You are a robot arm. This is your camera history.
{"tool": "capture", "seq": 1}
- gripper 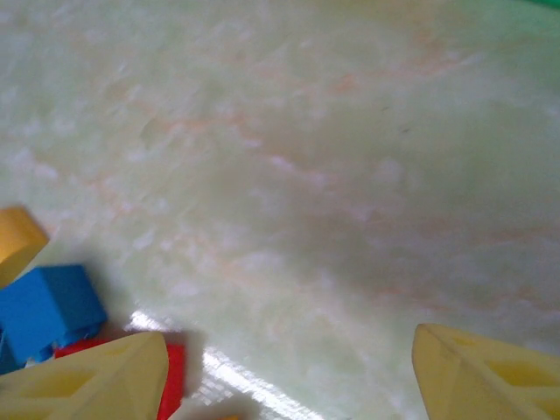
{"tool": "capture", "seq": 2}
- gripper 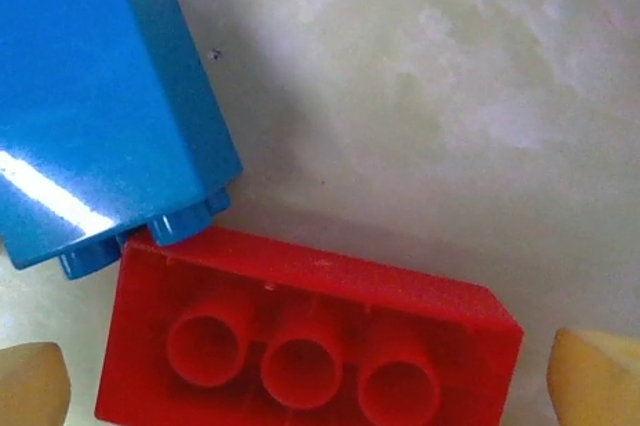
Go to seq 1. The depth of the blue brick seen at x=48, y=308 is one hundred seventy-two millimetres.
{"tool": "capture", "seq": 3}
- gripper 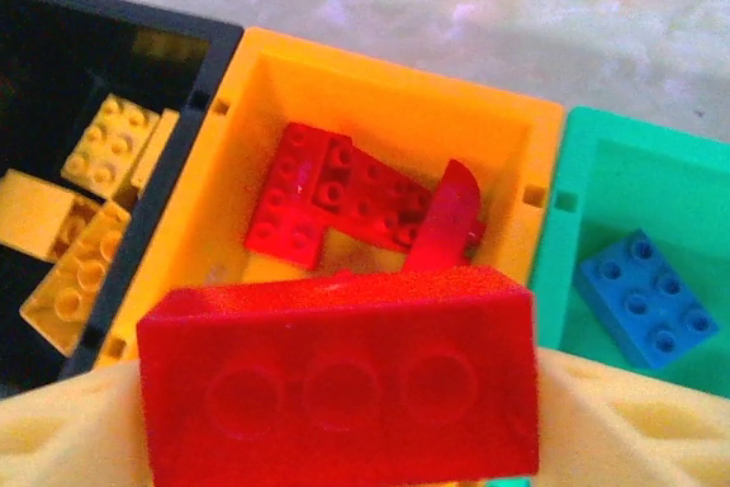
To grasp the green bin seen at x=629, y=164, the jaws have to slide right.
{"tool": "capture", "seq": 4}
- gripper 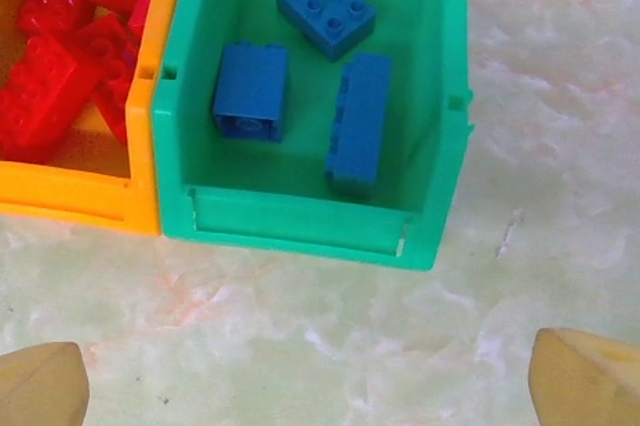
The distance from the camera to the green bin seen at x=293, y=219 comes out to two hundred thirty-one millimetres.
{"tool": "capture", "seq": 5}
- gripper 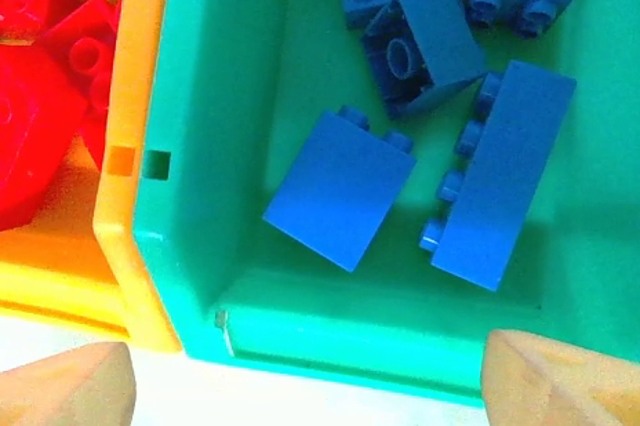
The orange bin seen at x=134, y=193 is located fifty-seven millimetres from the end effector's fingertips.
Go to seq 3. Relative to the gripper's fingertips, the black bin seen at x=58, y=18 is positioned one hundred twenty-one millimetres left, forty-eight millimetres up and one hundred fifty-seven millimetres forward.
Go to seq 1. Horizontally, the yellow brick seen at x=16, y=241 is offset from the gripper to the left.
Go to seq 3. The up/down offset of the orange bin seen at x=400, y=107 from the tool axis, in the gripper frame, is twenty millimetres up.
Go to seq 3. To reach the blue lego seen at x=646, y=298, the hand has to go right.
